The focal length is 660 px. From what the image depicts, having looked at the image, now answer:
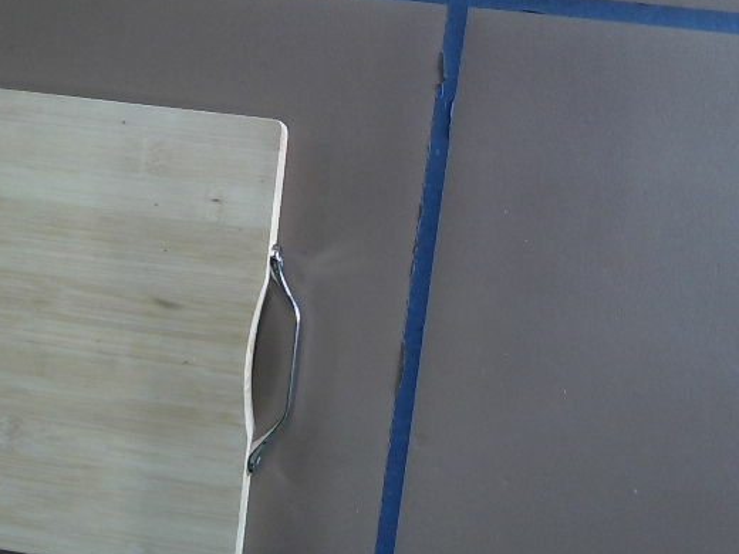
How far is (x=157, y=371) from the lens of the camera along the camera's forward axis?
0.336 metres

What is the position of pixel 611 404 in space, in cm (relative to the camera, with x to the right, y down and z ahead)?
(12.4, 6.5, 34.1)

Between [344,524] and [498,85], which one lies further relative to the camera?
[344,524]

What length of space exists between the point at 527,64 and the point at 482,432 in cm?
19.0

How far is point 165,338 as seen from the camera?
0.334 meters

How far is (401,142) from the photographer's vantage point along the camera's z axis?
336mm

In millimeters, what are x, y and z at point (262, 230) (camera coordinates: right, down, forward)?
(-54, -23, 328)

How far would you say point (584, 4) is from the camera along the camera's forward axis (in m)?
0.326

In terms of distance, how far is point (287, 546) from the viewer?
0.355 meters

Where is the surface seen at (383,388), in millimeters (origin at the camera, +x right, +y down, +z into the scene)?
(7, 59, 346)

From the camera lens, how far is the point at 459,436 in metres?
0.346

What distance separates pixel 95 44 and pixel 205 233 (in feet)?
0.391

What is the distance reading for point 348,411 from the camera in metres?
0.348

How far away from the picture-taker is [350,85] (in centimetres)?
33.5

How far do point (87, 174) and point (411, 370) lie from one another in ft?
0.639

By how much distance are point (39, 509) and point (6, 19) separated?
0.860 ft

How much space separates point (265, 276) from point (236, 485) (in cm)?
11.0

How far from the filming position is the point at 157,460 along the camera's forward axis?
1.118 ft

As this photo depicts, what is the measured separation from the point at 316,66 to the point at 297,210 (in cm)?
7.5
